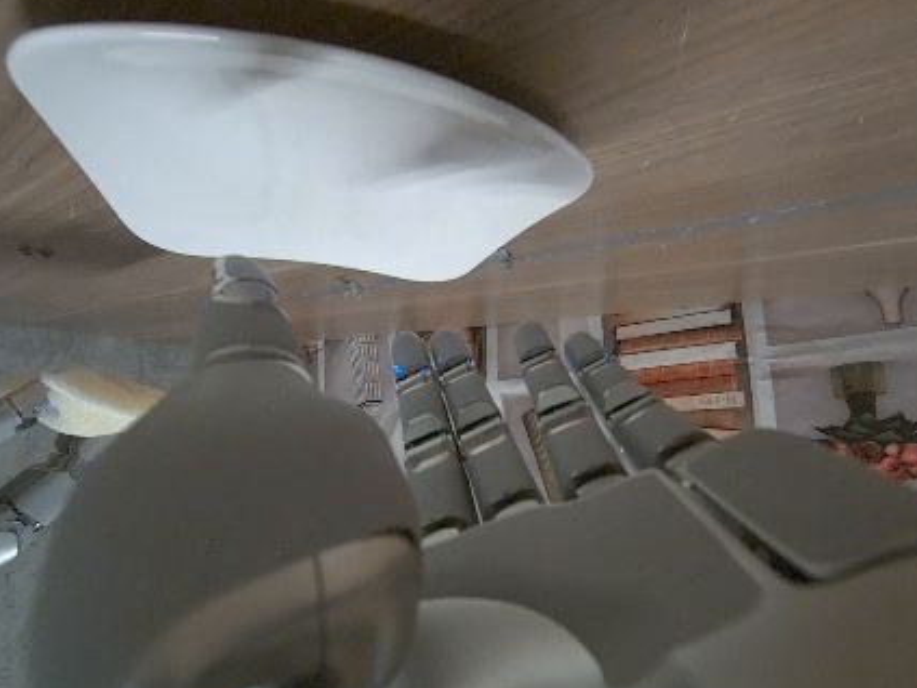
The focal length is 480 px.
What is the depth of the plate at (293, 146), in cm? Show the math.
Real size ≈ 20.8 cm
Opposite edges: (45, 123), (589, 186)
Size in pixels = √((589 - 45)² + (186 - 123)²) = 548 px
Depth = focal length × real size / size in pixels = 480 × 20.8 / 548 = 18.2 cm
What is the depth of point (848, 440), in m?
0.466
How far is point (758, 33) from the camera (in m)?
0.154
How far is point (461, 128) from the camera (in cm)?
17.2
